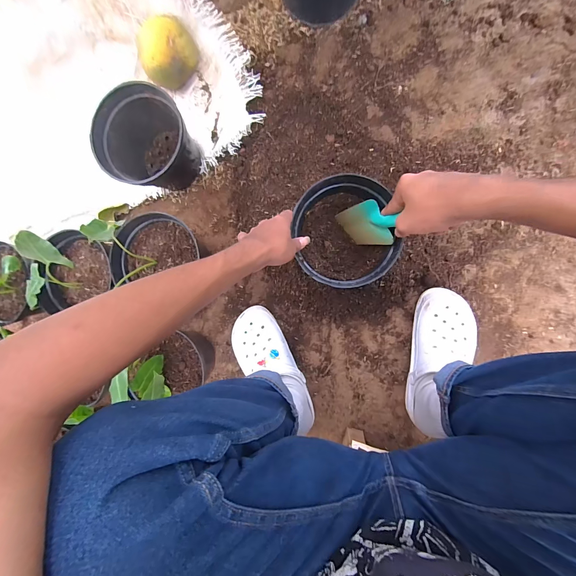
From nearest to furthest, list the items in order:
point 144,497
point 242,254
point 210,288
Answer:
1. point 144,497
2. point 210,288
3. point 242,254

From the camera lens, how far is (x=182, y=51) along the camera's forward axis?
0.576 m

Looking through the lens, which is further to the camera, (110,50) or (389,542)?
(110,50)

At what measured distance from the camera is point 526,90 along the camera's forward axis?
564 millimetres

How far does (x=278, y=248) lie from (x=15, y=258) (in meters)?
0.558

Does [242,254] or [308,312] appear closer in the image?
[242,254]

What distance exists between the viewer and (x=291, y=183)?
0.569 metres

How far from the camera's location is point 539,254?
0.559m

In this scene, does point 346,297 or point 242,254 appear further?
point 346,297

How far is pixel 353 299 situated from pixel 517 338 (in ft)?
1.092

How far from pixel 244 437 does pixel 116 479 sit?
12.1cm

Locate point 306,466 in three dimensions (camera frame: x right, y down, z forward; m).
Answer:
(0.020, 0.191, 0.308)

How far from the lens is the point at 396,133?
1.984 ft

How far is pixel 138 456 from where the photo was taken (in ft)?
0.581

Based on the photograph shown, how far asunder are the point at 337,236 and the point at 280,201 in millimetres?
138

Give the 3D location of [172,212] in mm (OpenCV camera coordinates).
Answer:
(-265, -173, 664)

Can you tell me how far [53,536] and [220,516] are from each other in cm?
9.2

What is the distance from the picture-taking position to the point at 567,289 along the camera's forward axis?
1.816 feet

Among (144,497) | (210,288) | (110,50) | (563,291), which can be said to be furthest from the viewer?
(110,50)

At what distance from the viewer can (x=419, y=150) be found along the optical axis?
23.50 inches

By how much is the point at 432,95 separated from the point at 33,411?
0.772 metres

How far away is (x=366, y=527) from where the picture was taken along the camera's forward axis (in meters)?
0.339

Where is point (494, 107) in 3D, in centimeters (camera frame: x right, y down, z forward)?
(41.3, -36.2, 57.9)
